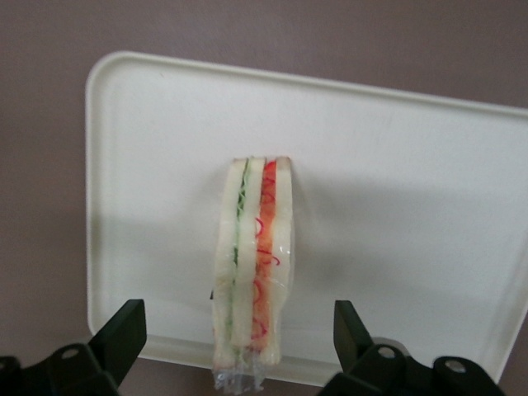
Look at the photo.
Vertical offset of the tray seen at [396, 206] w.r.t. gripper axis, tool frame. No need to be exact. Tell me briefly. 3 cm up in the wrist view.
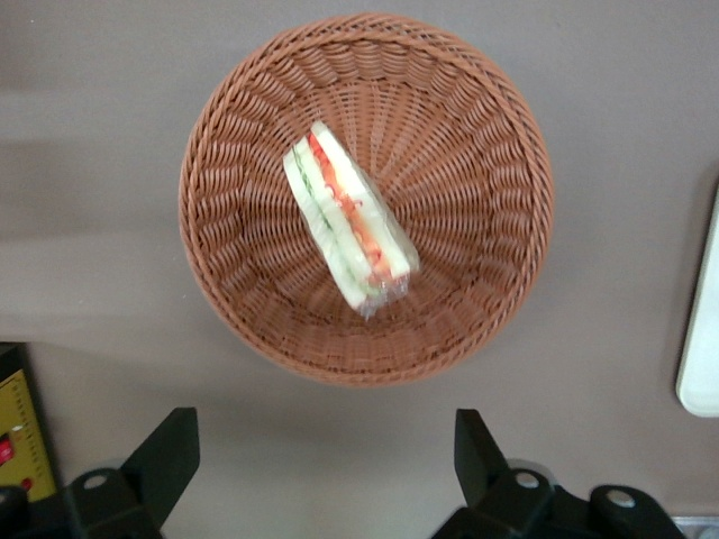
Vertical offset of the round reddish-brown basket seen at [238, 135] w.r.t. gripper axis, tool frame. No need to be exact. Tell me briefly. 13 cm up in the wrist view.
